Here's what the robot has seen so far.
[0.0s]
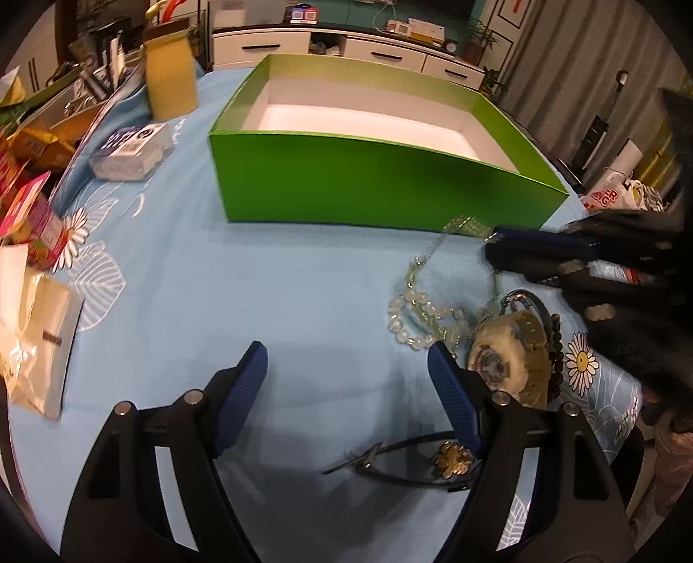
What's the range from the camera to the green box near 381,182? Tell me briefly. 16 cm, roughly.
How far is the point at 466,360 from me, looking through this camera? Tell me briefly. The point at 466,360 sits about 15 cm away.
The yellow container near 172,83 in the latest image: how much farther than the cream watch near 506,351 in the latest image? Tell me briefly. It's 9 cm farther away.
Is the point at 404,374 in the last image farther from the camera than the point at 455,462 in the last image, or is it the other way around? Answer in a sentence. The point at 404,374 in the last image lies farther out.
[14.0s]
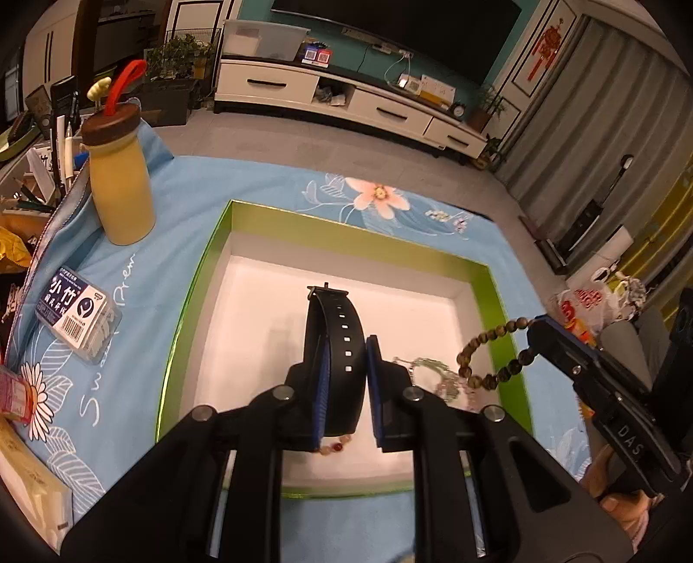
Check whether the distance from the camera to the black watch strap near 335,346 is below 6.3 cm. No
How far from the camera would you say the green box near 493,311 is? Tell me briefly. Maybe 25 cm.
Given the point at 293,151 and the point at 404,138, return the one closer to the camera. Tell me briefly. The closer one is the point at 293,151.
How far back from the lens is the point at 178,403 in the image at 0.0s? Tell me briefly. Roughly 6 cm.
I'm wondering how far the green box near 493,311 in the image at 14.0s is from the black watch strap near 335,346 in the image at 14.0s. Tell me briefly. I'd say 21 cm.
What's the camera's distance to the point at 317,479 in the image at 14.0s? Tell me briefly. Looks like 16 cm.
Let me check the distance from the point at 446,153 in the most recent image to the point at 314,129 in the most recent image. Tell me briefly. Looks like 117 cm.
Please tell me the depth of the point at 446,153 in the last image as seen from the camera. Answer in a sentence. The camera is 198 cm from the point at 446,153 in the last image.
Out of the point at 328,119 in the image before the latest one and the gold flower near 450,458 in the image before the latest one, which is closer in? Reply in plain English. The gold flower near 450,458 in the image before the latest one, by the look of it.
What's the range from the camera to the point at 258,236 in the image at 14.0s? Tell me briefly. I'd say 23 cm.
